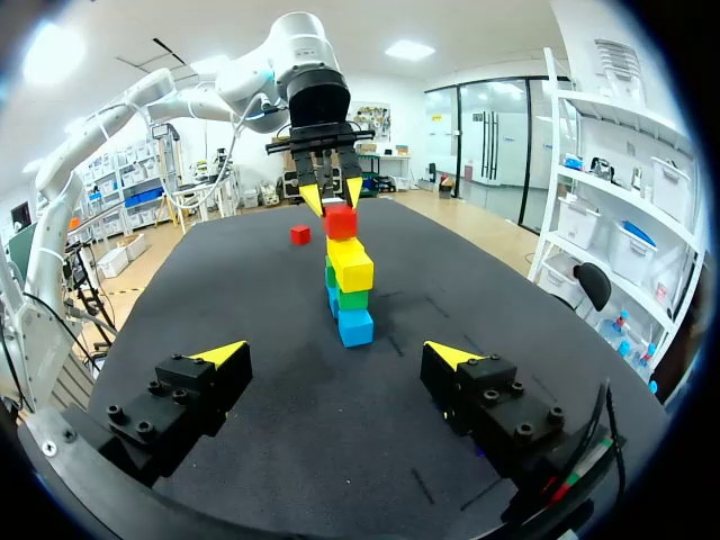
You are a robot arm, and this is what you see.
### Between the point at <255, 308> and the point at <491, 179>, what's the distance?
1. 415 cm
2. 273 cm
1.

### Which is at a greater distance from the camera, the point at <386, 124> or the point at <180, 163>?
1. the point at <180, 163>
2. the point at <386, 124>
2.

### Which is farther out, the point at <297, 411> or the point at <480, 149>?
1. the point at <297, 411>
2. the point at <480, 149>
2.

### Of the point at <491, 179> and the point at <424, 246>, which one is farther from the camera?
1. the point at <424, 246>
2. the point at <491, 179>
2.

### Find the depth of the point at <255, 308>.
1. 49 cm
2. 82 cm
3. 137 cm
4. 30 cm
4.

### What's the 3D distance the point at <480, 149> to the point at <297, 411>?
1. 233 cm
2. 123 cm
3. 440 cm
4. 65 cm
3.

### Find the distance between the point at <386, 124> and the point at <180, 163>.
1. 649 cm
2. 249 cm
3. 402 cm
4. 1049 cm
3.

